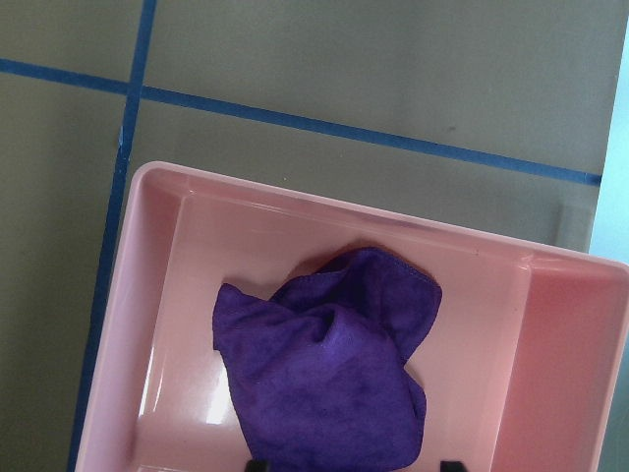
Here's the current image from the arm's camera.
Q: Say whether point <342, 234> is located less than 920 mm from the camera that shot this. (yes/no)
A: yes
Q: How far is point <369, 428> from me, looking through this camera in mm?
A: Somewhere near 367 mm.
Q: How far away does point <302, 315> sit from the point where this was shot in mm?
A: It's 339 mm away.
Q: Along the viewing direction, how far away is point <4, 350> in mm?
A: Looks like 356 mm.
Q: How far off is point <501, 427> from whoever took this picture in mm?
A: Somewhere near 396 mm.
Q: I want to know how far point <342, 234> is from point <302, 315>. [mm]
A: That's roughly 78 mm.
